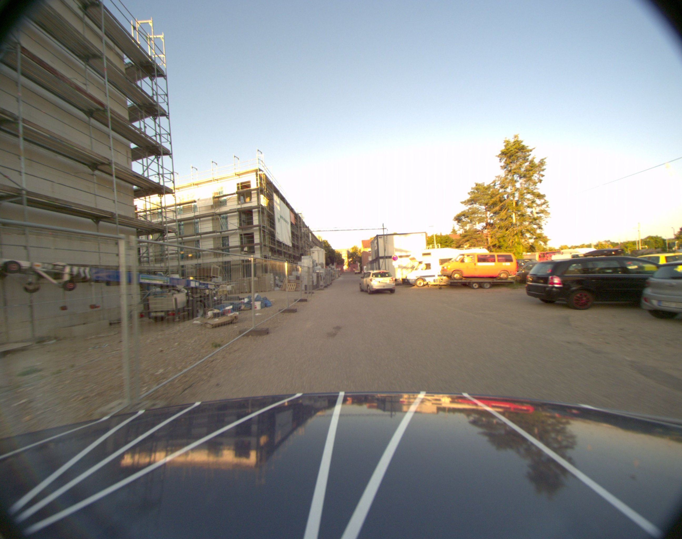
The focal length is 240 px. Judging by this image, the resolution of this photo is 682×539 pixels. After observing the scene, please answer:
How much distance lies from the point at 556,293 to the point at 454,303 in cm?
376

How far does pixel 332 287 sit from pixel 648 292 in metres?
21.0

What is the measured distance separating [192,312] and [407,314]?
8156 mm

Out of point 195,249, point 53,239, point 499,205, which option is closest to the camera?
point 53,239

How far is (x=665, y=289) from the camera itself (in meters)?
5.55

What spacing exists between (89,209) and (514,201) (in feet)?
145

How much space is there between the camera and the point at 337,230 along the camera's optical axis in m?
28.0

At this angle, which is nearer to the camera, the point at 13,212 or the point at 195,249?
the point at 13,212

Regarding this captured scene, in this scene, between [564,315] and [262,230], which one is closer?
[564,315]

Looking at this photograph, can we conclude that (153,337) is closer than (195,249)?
Yes

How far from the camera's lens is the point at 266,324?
7.13m

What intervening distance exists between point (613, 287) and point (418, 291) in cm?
1046

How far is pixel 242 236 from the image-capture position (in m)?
27.7

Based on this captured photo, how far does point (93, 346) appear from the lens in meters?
6.84

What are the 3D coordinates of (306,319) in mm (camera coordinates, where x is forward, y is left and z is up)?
(8455, 1267, -1683)

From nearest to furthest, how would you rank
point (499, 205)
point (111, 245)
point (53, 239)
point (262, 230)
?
1. point (53, 239)
2. point (111, 245)
3. point (262, 230)
4. point (499, 205)

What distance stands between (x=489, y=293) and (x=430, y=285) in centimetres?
375

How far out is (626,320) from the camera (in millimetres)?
6500

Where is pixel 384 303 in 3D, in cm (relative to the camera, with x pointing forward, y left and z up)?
(1195, -210, -154)

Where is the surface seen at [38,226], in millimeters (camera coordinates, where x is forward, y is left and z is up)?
(7692, 9754, 1448)

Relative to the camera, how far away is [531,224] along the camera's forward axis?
34751 mm

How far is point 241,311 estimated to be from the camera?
32.9 feet

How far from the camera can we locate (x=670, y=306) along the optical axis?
17.8 ft
